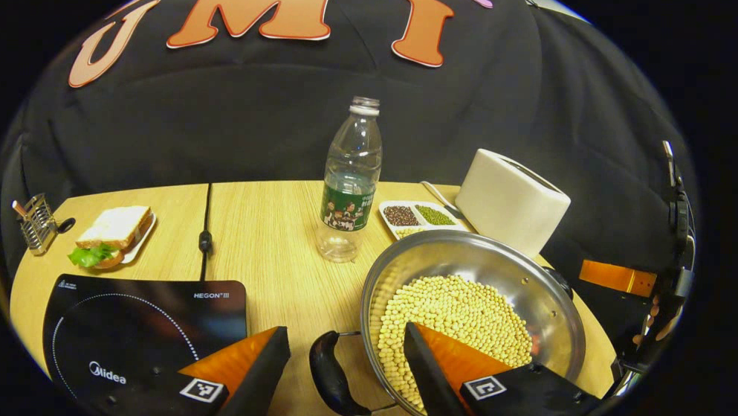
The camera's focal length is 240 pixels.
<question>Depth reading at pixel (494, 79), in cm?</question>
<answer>about 49.4 centimeters</answer>
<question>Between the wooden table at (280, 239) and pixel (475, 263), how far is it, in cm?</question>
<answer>about 25.7 centimeters</answer>
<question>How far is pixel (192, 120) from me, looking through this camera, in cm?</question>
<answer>about 33.4 centimeters</answer>
